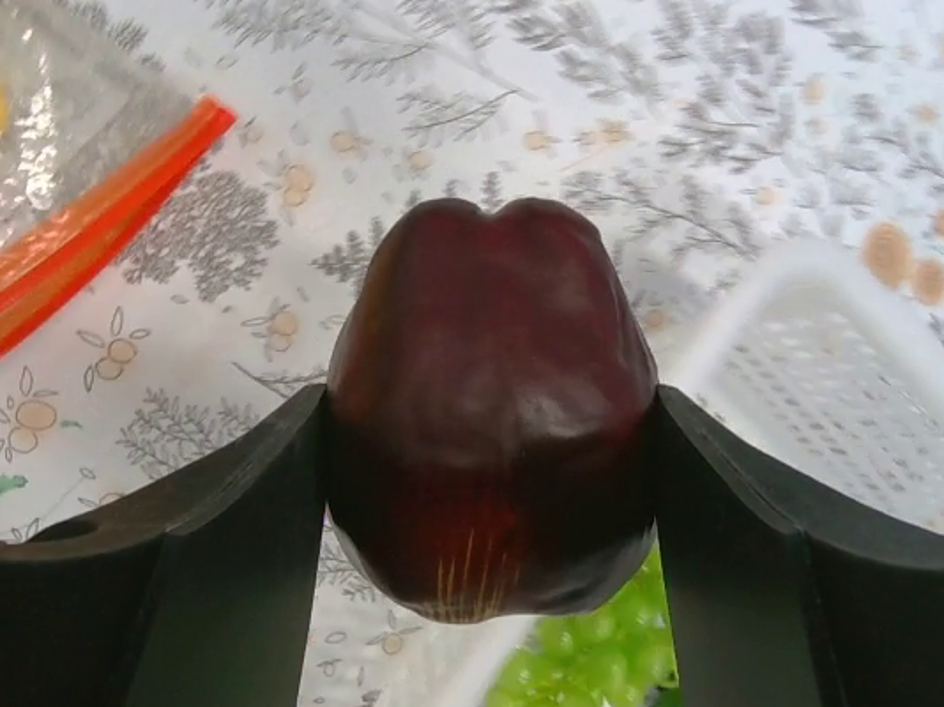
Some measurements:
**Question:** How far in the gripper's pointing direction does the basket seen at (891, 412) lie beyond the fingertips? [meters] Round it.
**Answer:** ~0.08 meters

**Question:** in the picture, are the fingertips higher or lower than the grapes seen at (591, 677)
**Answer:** Higher

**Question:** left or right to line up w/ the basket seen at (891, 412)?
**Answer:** Right

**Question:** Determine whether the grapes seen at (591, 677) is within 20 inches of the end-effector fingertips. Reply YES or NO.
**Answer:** YES

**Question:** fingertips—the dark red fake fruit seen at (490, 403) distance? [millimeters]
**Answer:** ~29 millimeters

